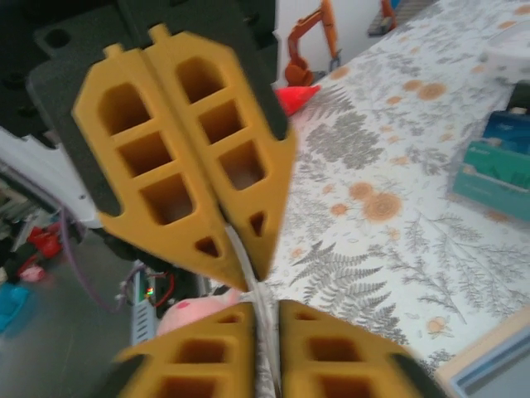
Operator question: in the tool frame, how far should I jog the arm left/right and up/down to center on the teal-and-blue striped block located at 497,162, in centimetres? 23.0 right; 3.8 down
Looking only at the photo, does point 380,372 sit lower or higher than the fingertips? lower
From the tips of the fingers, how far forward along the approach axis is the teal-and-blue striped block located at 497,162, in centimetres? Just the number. 23.6
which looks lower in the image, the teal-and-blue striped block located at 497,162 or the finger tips the finger tips
